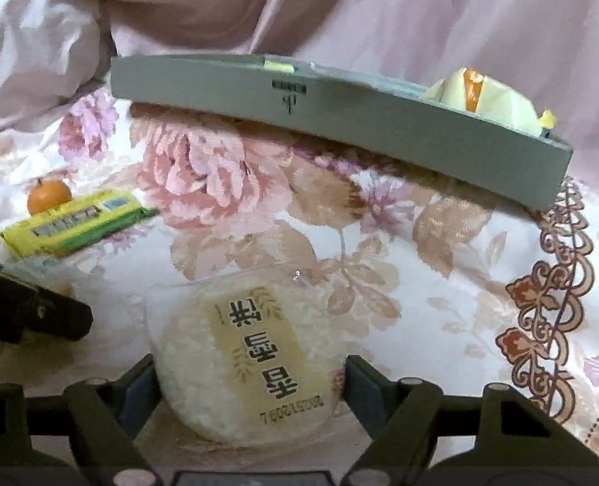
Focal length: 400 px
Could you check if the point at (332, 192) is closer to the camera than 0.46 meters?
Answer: yes
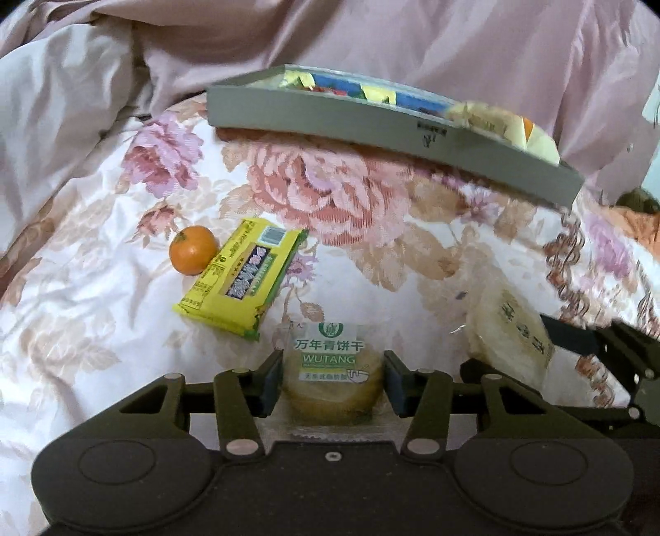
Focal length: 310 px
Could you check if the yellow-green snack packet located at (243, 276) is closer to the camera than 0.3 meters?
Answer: yes
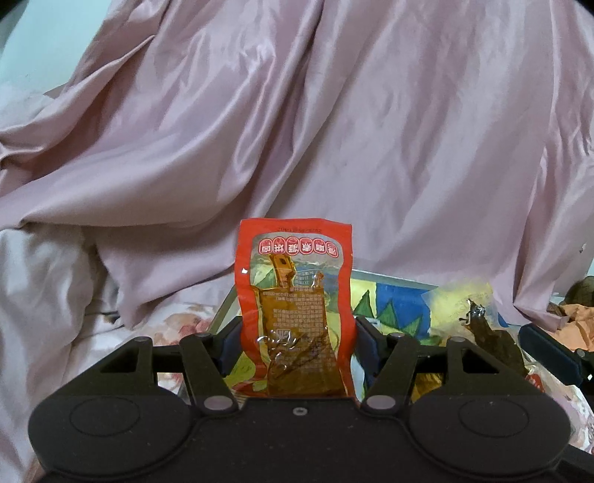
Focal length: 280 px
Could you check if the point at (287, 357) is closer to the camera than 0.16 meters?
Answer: yes
